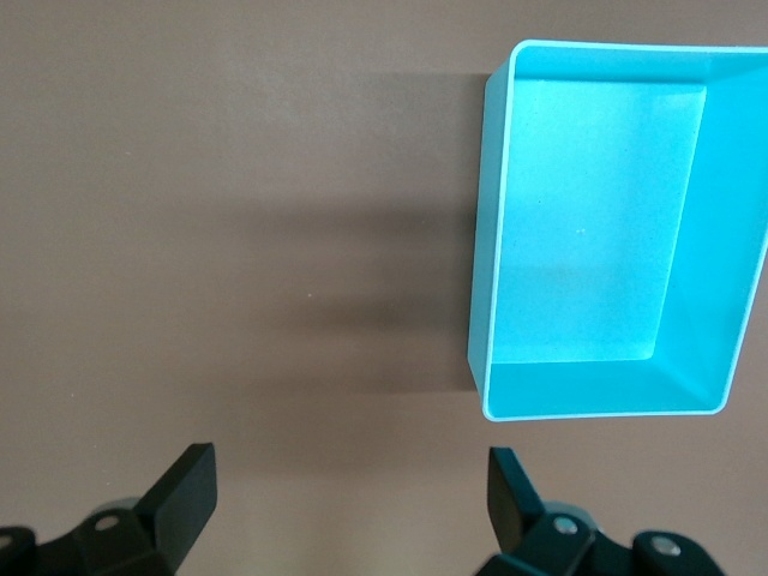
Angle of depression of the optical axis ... 74 degrees
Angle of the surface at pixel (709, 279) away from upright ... 3 degrees
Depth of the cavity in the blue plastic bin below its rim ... 9.8 centimetres
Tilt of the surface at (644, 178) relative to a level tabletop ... 0 degrees
